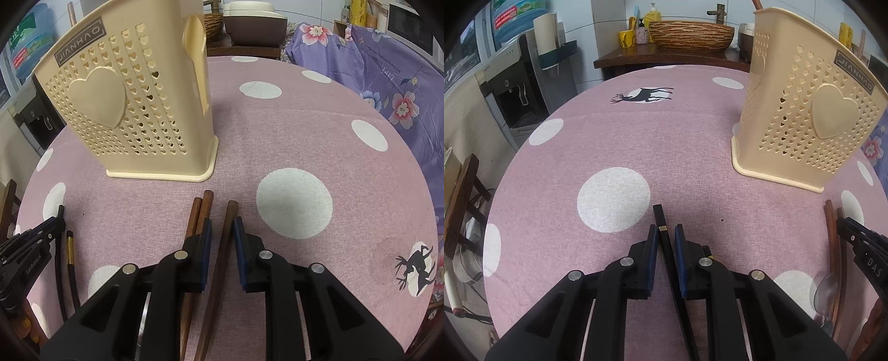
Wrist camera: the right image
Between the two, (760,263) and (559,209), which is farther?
(559,209)

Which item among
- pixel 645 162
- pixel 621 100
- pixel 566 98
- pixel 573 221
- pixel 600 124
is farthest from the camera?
pixel 566 98

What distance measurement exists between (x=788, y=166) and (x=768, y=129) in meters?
0.05

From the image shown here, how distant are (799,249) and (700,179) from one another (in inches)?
4.74

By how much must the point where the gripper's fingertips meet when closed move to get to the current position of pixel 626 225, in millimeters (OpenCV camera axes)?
(-32, -3, 4)

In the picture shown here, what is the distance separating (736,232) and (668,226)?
57 mm

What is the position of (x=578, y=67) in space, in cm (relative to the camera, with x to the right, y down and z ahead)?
(-42.1, -57.0, 58.9)

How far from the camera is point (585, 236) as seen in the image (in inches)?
5.02

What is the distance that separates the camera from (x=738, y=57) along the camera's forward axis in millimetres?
523

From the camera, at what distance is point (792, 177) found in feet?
0.48

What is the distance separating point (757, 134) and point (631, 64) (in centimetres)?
68.5

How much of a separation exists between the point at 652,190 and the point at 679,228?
0.172ft

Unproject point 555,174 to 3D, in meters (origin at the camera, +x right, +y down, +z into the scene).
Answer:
(-0.129, -0.014, 0.167)

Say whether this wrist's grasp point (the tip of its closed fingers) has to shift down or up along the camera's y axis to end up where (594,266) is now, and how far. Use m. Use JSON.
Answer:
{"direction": "down", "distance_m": 0.028}

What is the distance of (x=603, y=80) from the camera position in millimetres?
656

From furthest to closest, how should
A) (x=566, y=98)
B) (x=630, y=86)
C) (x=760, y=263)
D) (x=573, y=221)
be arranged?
(x=566, y=98), (x=630, y=86), (x=573, y=221), (x=760, y=263)

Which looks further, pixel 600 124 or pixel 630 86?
pixel 630 86

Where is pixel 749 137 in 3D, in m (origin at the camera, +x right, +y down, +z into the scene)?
(0.072, -0.043, 0.132)

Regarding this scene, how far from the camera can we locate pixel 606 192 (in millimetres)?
152

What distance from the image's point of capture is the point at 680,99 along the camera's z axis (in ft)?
0.82

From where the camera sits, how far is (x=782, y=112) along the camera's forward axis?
9.6 cm

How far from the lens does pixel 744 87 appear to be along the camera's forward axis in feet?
1.00

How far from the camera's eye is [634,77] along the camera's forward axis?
0.33 meters

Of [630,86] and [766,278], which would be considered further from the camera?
[630,86]

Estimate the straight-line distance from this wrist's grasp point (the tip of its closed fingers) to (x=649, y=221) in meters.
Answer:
0.02

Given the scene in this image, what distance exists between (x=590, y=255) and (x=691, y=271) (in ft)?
0.28

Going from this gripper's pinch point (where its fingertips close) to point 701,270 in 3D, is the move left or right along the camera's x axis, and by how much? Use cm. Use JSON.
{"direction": "right", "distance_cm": 1.7}
